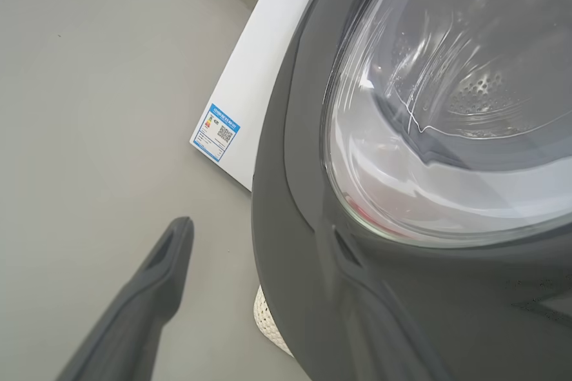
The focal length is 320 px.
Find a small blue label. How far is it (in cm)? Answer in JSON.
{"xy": [217, 129], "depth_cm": 59.5}
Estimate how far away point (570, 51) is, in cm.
34.8
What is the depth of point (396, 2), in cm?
38.0
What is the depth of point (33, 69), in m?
0.597
